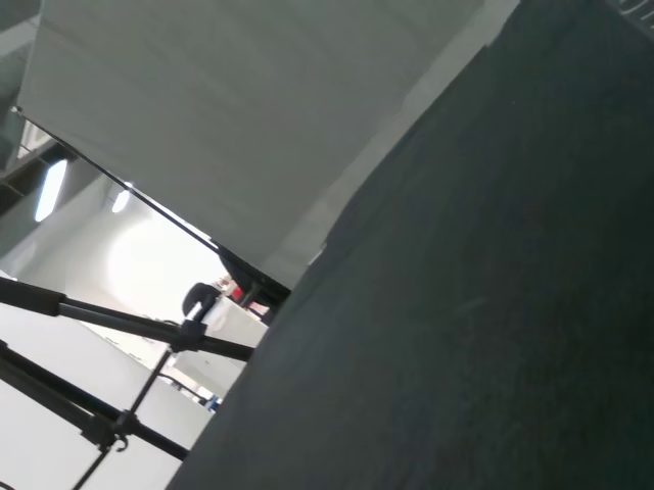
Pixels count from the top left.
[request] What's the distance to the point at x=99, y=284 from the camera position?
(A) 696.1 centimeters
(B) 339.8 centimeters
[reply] A
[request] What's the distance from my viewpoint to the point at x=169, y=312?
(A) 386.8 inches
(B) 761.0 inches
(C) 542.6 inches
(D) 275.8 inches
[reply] D
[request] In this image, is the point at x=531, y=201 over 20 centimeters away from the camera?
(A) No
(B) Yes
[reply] B
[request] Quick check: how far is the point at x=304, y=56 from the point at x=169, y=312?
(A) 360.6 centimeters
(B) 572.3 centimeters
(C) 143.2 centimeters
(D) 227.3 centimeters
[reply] B
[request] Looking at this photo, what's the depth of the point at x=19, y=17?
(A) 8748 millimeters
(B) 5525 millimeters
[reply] B
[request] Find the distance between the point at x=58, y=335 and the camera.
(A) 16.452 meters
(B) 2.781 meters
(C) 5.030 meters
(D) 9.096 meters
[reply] B
